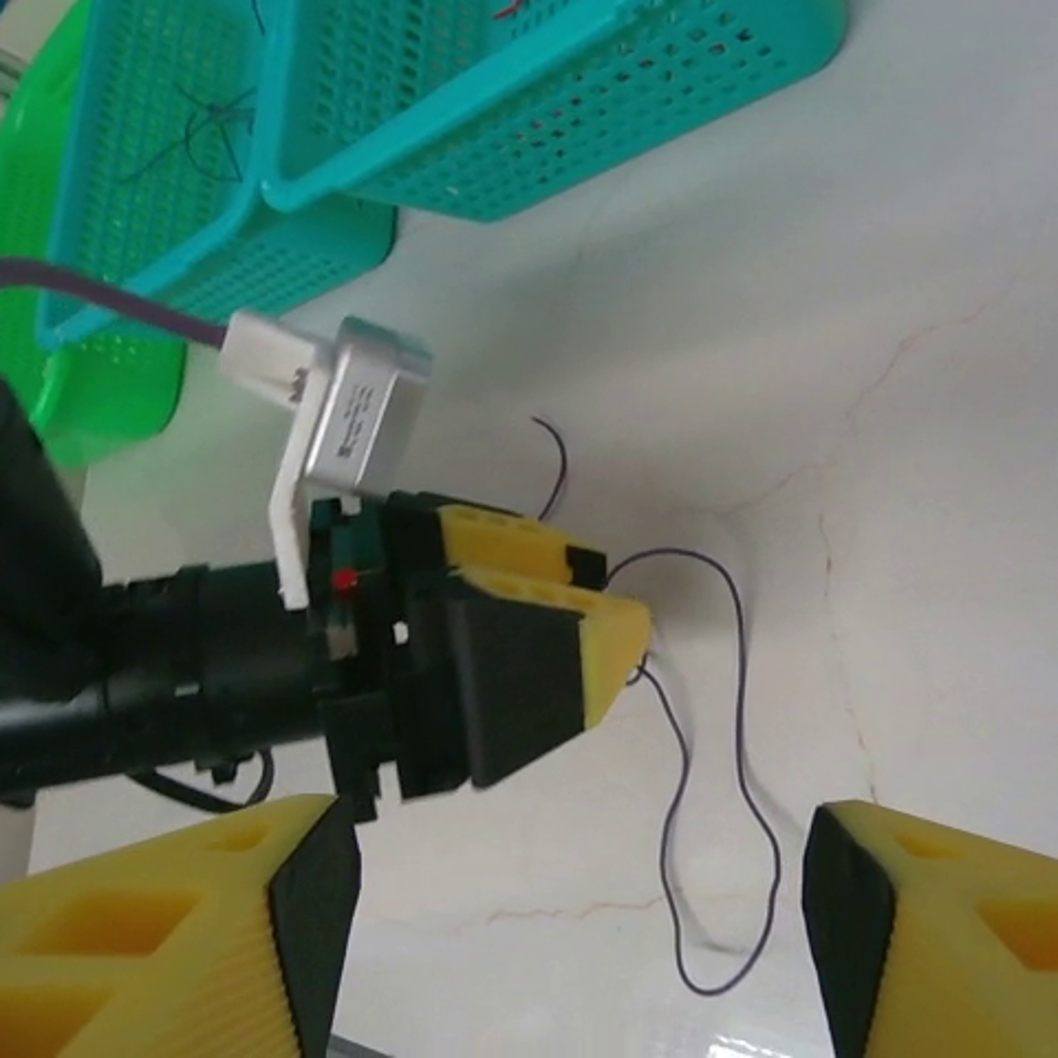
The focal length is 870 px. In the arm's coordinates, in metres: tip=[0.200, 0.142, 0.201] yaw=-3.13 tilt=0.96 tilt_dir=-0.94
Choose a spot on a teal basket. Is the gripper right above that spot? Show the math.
Teal basket: pixel (463, 109)
Going straight down, the gripper lands at: (1026, 794)
Gap right in the picture ~ -0.121 m
Gap up in the picture ~ 0.220 m
Picture right, in the arm's axes = (cos(yaw), sin(yaw)) = (cos(-3.13), sin(-3.13)) = (-1.000, -0.012)
Picture up, in the arm's axes = (-sin(yaw), cos(yaw)) = (0.012, -1.000)
Move = gap right * picture right + gap up * picture up = -0.121 * (-1.000, -0.012) + 0.220 * (0.012, -1.000) = (0.124, -0.219) m
Goal = tip + move = (0.200, 0.142) + (0.124, -0.219) = (0.324, -0.077) m
Distance to move = sqrt(0.124**2 + (-0.219)**2) = 0.252 m
Lined up (within 0.02 m)? 0.252 >= 0.02, so no
